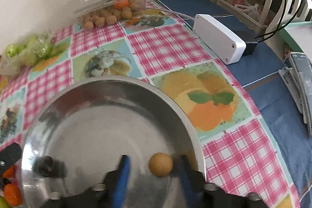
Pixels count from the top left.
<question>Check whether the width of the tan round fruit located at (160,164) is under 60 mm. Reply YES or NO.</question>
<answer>YES</answer>
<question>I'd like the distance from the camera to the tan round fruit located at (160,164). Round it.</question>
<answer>Estimated at 15 cm.</answer>
